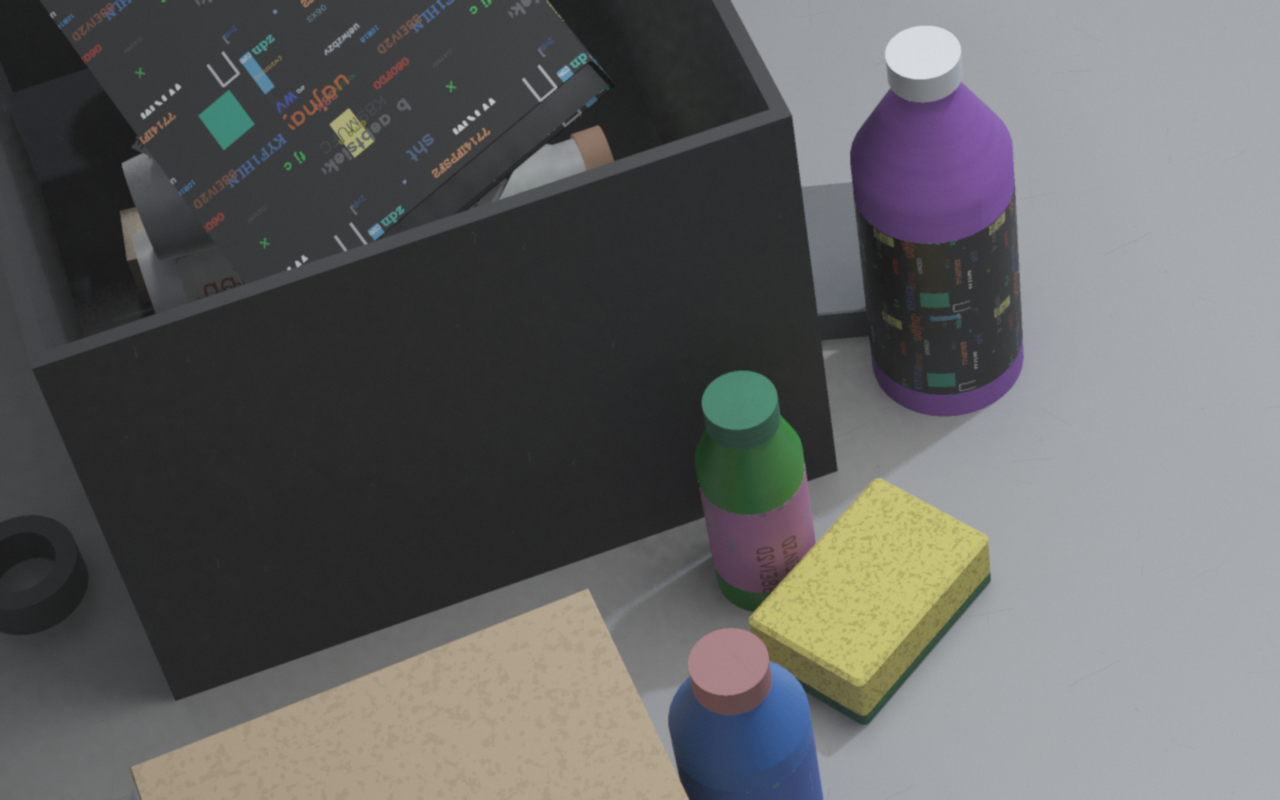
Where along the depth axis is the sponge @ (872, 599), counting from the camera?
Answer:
1.27 meters
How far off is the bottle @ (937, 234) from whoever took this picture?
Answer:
1.28 meters
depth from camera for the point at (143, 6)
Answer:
1.29 meters
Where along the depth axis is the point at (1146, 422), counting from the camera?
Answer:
1.35 meters
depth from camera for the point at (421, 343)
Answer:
1.21 meters
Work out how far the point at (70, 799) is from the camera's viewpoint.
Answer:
1.30 meters
